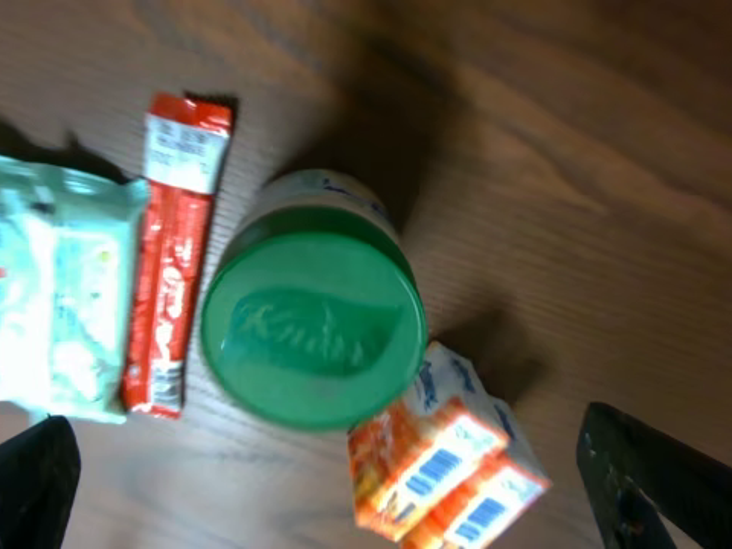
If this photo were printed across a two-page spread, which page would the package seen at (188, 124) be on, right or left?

left

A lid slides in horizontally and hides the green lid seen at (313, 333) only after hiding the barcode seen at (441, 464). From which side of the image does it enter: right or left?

right

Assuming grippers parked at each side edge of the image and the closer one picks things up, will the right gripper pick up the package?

no

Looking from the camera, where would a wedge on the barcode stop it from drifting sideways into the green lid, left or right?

left

